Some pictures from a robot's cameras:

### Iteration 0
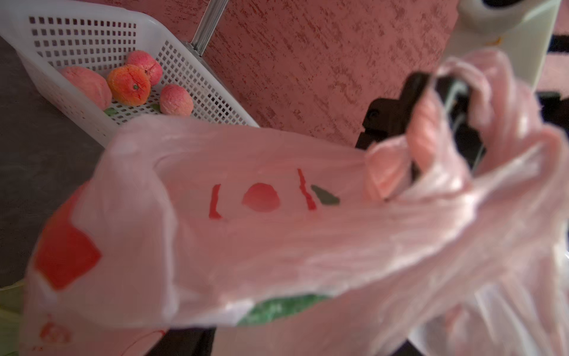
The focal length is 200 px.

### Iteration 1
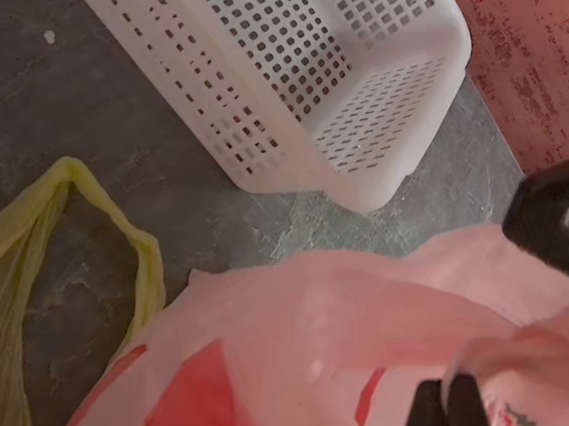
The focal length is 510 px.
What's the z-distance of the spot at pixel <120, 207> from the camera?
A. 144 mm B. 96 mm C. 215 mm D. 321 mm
D. 321 mm
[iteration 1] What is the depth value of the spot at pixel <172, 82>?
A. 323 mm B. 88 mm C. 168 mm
A. 323 mm
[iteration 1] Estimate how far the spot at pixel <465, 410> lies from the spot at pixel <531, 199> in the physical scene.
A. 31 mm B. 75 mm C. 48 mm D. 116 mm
C. 48 mm
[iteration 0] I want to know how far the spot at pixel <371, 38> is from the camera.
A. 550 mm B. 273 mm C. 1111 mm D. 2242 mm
A. 550 mm
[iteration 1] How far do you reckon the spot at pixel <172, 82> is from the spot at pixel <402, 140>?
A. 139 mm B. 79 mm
A. 139 mm
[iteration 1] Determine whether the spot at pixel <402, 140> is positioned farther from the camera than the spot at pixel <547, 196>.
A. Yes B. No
A. Yes
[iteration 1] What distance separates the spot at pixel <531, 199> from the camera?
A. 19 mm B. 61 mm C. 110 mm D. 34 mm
C. 110 mm
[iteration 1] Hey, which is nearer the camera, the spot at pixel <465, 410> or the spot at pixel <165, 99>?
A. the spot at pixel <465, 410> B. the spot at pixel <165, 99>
A. the spot at pixel <465, 410>
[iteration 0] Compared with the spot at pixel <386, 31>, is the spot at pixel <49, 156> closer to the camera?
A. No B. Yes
B. Yes
